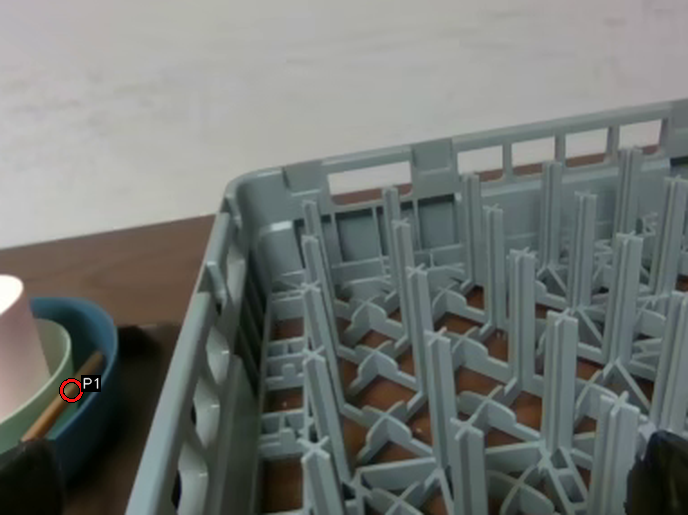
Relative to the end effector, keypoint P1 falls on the left.
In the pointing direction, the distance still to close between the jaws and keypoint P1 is 202 mm.
